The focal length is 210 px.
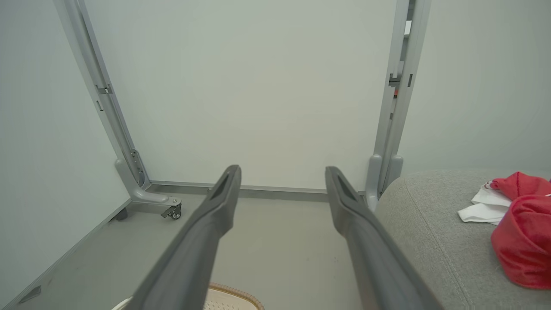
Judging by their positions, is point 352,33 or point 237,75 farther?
point 237,75

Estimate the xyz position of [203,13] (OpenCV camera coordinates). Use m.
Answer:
(-0.203, -0.398, 0.583)

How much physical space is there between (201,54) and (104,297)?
740mm

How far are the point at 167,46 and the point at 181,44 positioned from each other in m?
0.046

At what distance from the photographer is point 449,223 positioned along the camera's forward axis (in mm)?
295

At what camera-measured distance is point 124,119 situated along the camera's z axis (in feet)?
2.577

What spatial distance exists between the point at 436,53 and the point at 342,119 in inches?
11.44

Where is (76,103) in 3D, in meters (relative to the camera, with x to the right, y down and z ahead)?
(-0.581, -0.149, 0.592)

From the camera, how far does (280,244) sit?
668mm

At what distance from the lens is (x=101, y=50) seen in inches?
26.59

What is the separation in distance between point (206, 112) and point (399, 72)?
0.605 meters

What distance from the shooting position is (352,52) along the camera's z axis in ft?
1.883

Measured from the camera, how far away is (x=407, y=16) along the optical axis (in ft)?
1.728

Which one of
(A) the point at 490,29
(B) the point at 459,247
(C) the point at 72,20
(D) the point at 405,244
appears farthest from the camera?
(C) the point at 72,20

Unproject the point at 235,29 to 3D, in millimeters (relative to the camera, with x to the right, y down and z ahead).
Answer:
(-114, -354, 592)

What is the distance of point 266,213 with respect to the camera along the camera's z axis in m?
0.794

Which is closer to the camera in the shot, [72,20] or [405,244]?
[405,244]

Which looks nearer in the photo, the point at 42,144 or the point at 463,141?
the point at 42,144

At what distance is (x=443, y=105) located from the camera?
0.591 metres

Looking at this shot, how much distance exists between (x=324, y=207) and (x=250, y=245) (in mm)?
309

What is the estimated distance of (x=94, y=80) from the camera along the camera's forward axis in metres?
0.649

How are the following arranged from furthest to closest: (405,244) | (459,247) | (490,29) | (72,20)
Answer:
1. (72,20)
2. (490,29)
3. (405,244)
4. (459,247)

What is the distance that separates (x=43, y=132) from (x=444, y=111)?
1.092 m
